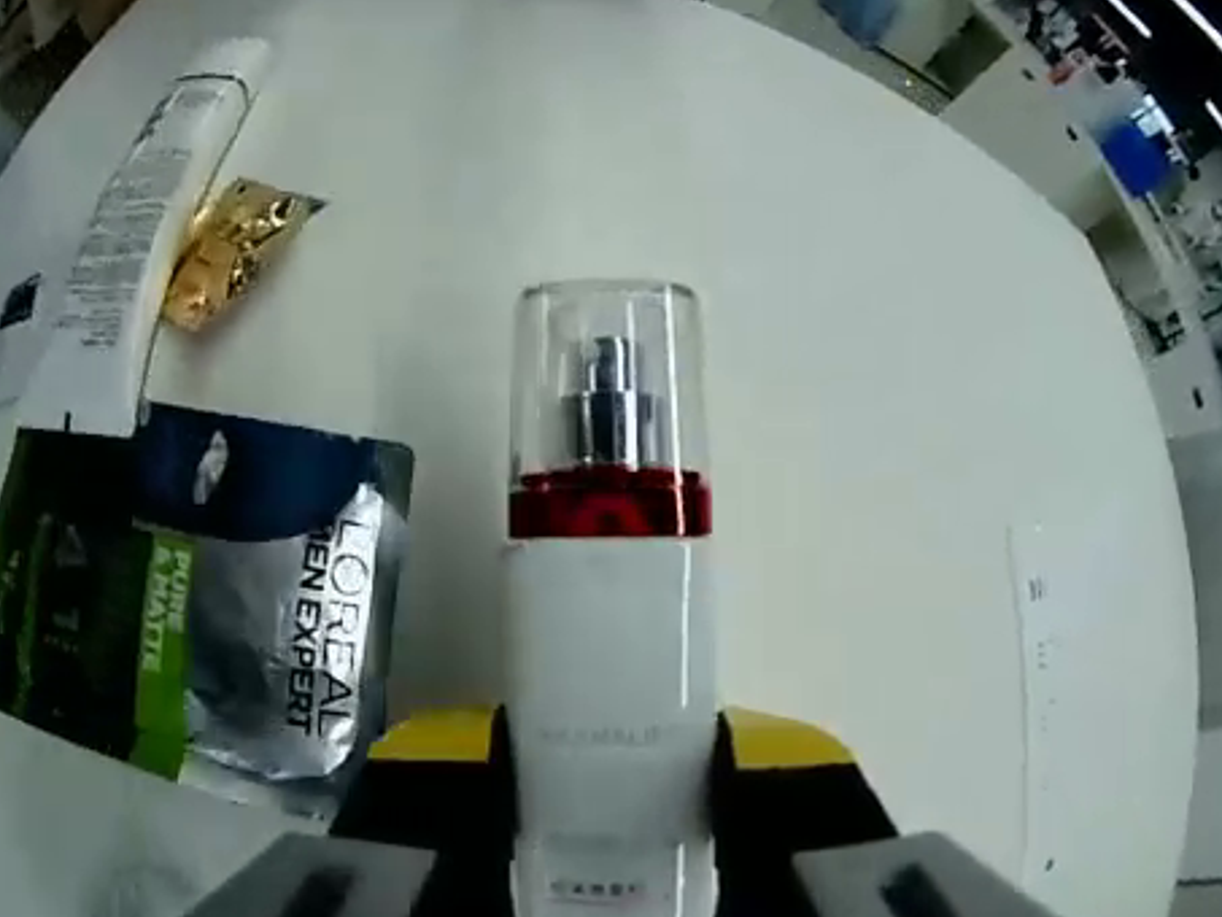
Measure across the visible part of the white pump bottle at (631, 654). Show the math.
Actual size ≈ 3.6 cm
Opposite edges: (508, 654), (713, 654)
Size in the image = 713 − 508 = 205 px
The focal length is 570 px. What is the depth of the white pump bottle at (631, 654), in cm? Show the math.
Distance from the camera = focal length × actual size / size in the image = 570 × 3.6 / 205 = 10.0 cm
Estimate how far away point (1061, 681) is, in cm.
26.4
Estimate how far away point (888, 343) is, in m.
0.28
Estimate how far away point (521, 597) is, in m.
0.10
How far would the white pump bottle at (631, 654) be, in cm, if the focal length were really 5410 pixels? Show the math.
Distance from the camera = focal length × actual size / size in the image = 5410 × 3.6 / 205 = 95.0 cm
